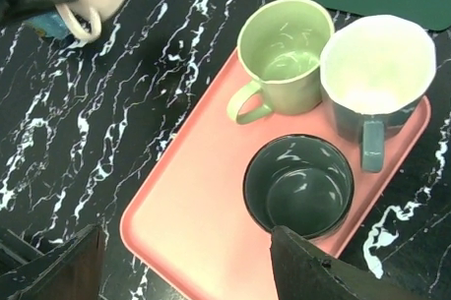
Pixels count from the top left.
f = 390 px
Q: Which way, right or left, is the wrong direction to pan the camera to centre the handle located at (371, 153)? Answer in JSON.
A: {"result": "left"}
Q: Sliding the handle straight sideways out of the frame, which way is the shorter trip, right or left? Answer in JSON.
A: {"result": "right"}
